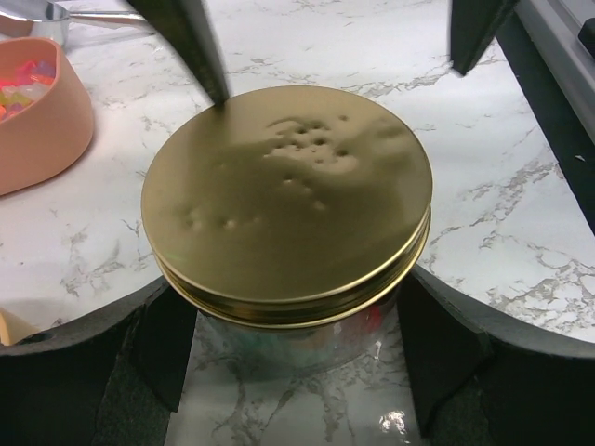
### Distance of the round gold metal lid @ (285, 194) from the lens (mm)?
Somewhere near 98 mm.

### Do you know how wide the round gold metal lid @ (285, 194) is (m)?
Looks like 0.078 m.

